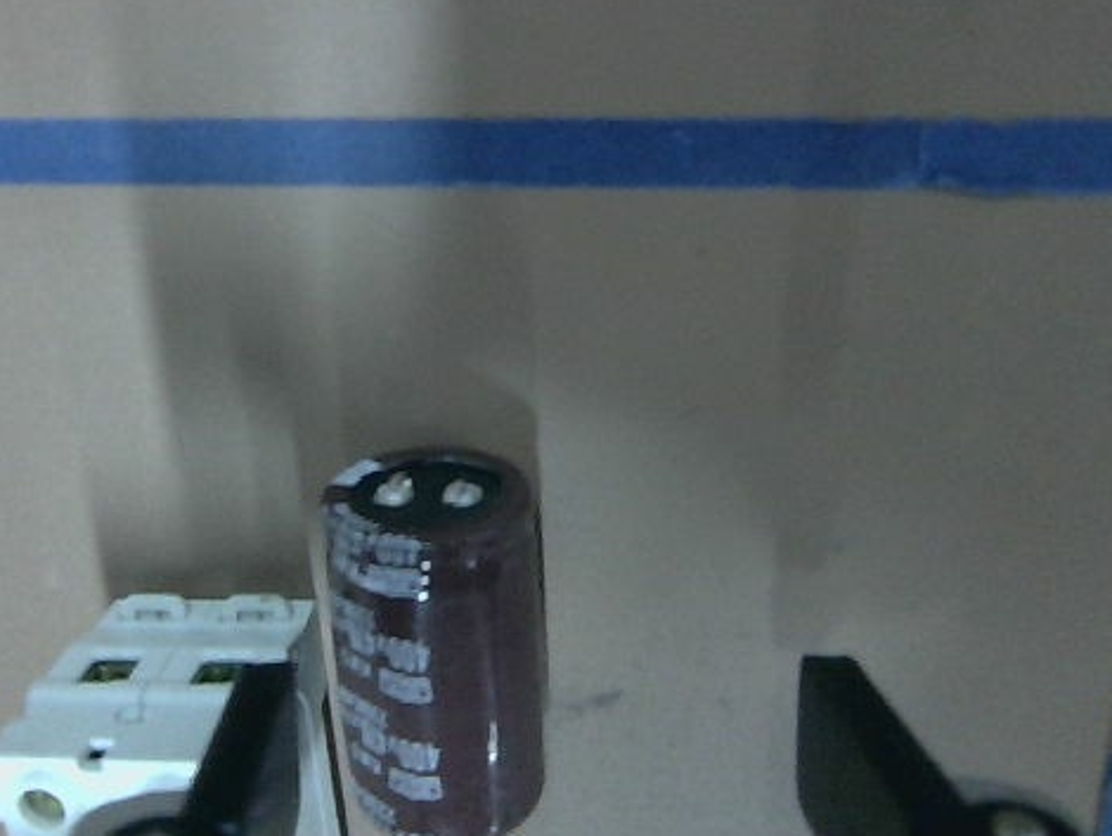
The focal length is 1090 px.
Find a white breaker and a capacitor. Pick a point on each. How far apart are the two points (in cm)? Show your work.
White breaker: at (140, 740), depth ≈ 15.9 cm
Capacitor: at (429, 654), depth ≈ 16.2 cm
Offset in the image plane ≈ 4.3 cm
Depth offset = 16.2 - 15.9 = 0.3 cm
Straight-line distance = √(offset in the image plane² + depth offset²) = √(4.3² + 0.3²) = 4.3 cm
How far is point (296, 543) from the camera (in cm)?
18.8
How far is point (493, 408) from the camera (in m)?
0.173
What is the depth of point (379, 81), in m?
0.159
